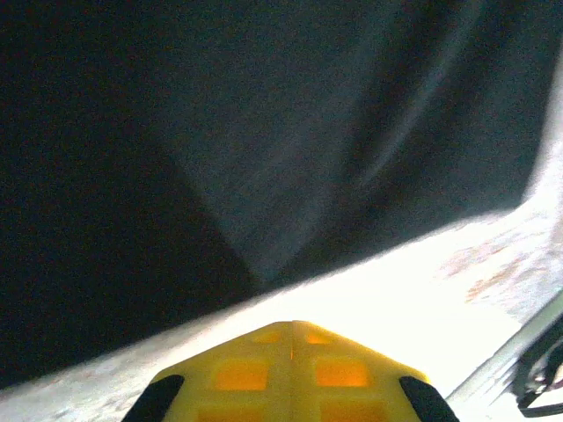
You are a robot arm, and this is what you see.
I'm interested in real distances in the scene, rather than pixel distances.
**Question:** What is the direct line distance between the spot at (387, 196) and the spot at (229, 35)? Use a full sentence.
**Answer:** A straight line from the spot at (387, 196) to the spot at (229, 35) would be 7.0 cm long.

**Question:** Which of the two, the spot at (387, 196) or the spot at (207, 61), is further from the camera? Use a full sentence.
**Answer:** Seen from the camera, of the spot at (387, 196) and the spot at (207, 61) the further one is the spot at (387, 196).

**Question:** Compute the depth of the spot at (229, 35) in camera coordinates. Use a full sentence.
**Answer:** Measured from the camera, the spot at (229, 35) is 6.9 cm away.

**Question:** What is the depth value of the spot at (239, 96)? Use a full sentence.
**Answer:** The camera sees the spot at (239, 96) at a depth of 7.5 cm.

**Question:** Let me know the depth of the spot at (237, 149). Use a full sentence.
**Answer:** Seen from the camera, the spot at (237, 149) lies at a depth of 8.0 cm.

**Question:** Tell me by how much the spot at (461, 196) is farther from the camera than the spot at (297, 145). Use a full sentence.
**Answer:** Along the optical axis, the spot at (461, 196) is offset behind the spot at (297, 145) by 5.1 cm.

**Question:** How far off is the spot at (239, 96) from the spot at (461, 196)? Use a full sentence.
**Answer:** The distance of the spot at (461, 196) from the spot at (239, 96) is about 10.5 cm.

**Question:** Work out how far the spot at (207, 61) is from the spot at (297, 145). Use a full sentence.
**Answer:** The actual distance between the spot at (207, 61) and the spot at (297, 145) is close to 3.0 cm.

